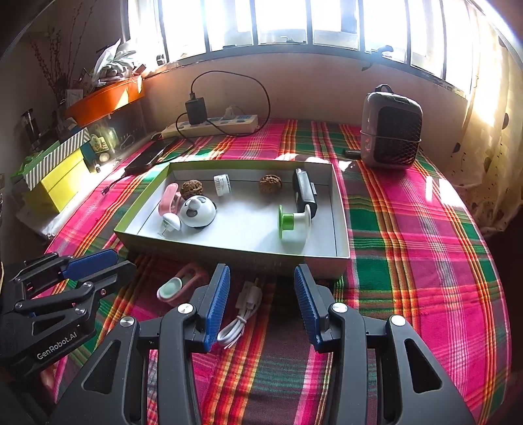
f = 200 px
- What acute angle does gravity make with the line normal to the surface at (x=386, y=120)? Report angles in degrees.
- 81 degrees
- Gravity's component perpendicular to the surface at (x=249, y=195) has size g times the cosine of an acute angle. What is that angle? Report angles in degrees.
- 1 degree
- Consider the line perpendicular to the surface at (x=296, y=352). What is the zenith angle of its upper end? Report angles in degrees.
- 0 degrees
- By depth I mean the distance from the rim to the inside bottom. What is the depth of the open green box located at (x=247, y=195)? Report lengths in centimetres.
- 3.4 cm
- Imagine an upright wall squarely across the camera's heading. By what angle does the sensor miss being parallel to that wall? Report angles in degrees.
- 43 degrees
